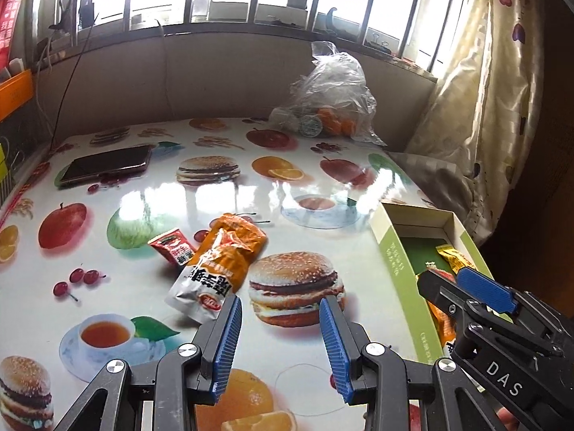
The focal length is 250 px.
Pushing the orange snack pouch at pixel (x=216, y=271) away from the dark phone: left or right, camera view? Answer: right
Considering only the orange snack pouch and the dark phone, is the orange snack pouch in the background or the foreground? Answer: the foreground
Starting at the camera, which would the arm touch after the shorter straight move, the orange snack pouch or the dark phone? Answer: the orange snack pouch
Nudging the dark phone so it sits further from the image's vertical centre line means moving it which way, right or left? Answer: left
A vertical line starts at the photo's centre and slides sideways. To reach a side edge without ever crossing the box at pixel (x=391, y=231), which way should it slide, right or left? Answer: left
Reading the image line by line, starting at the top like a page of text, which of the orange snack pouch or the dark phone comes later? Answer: the orange snack pouch
